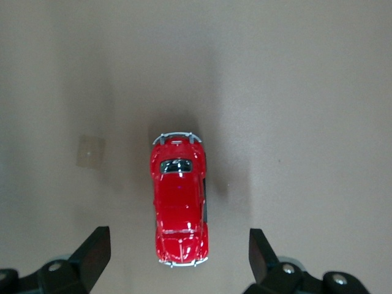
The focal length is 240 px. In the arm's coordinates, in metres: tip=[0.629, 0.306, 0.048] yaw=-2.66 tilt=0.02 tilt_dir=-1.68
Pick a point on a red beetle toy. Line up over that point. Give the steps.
Red beetle toy: pixel (179, 201)
Where the gripper would land: (182, 225)
Gap right in the picture ≈ -0.003 m
Gap up in the picture ≈ 0.018 m
Picture right, in the arm's axes = (cos(yaw), sin(yaw)) = (cos(-2.66), sin(-2.66)) = (-0.886, -0.463)
Picture up, in the arm's axes = (-sin(yaw), cos(yaw)) = (0.463, -0.886)
Move = gap right · picture right + gap up · picture up = -0.003 · (-0.886, -0.463) + 0.018 · (0.463, -0.886) = (0.011, -0.015) m
Target = tip + move = (0.629, 0.306) + (0.011, -0.015) = (0.640, 0.291) m
Distance to move = √(0.011² + (-0.015)²) = 0.019 m
Lined up already (within 0.02 m)? 0.019 < 0.02, so yes
